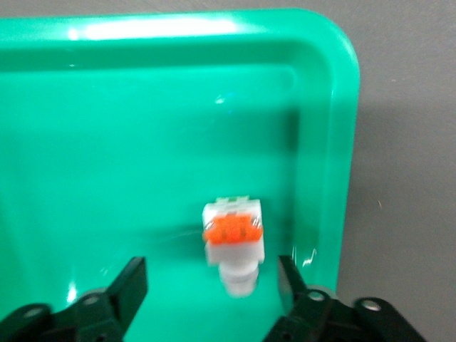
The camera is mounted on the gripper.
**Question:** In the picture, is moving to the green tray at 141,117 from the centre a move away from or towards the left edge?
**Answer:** towards

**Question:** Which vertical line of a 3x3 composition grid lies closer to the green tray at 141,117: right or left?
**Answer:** left

